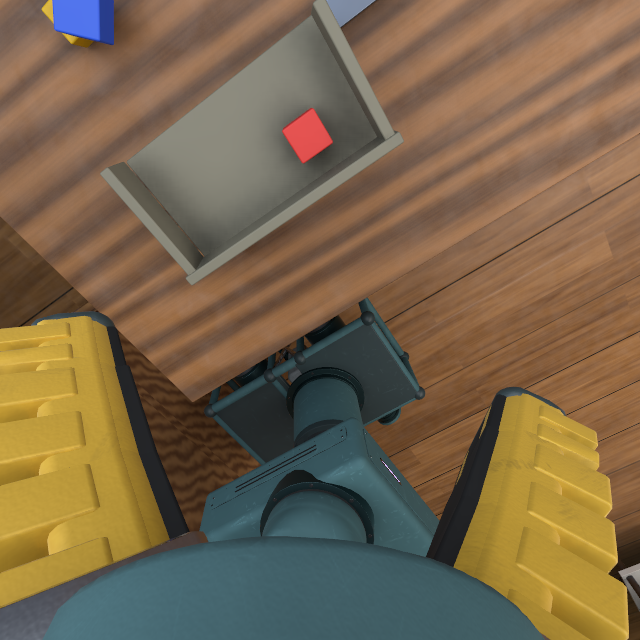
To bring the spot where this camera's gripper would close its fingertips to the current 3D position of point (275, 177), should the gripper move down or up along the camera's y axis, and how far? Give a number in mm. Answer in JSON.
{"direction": "up", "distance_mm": 192}

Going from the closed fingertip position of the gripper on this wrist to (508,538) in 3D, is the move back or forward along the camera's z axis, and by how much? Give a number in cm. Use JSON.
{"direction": "back", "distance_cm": 4.7}

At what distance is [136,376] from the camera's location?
107.0cm

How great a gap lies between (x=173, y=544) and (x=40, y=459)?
27mm

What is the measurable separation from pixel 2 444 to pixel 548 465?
9.9 centimetres

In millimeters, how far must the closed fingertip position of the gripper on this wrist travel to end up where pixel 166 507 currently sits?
56

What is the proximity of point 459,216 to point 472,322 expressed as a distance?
1.063 m

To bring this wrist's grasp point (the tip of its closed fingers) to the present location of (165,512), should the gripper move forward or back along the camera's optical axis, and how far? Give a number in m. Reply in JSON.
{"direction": "back", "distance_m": 0.053}

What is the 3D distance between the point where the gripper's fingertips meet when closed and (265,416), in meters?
1.013

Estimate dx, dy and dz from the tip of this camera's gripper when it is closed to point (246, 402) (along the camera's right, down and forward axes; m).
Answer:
(-0.182, 0.185, 0.953)

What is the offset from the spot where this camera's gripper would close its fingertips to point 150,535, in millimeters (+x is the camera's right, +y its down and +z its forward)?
(-19, 6, -58)

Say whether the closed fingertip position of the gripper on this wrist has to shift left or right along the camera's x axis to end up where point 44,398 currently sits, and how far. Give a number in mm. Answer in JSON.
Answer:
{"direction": "left", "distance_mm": 45}

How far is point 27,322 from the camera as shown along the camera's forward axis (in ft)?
4.820

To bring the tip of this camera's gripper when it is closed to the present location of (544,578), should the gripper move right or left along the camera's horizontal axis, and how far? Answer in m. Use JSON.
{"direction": "right", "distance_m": 0.038}

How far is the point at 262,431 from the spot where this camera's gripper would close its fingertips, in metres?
1.047

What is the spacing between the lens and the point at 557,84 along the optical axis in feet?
1.689

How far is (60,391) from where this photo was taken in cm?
7.7

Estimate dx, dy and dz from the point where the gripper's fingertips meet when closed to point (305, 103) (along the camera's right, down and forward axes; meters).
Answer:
(-0.012, -0.262, 0.351)

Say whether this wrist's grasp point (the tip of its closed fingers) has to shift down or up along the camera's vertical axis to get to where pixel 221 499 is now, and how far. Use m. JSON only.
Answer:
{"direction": "down", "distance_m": 0.266}

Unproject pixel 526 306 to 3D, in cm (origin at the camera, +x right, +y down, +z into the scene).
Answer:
(75.6, -4.9, 154.9)
